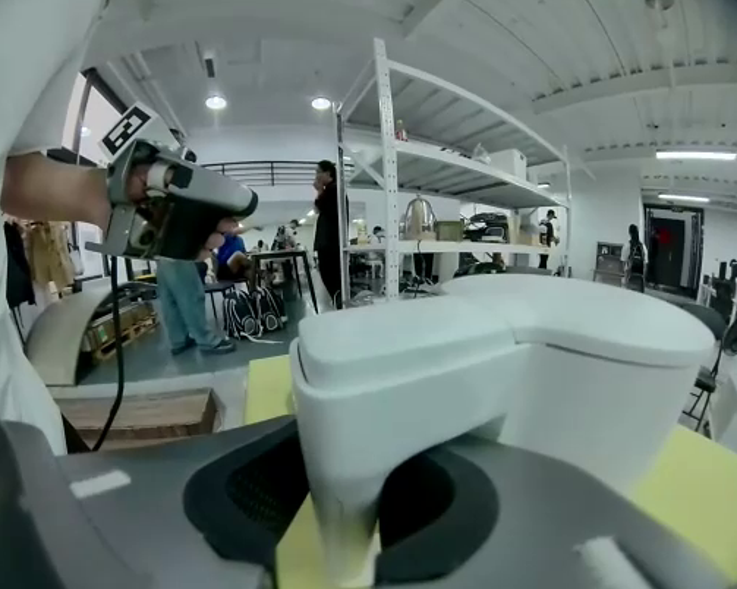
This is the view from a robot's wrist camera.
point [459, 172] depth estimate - 1.2 metres
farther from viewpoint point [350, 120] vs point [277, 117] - Point [277, 117]
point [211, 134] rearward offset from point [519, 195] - 3.4 metres
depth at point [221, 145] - 5.2 metres
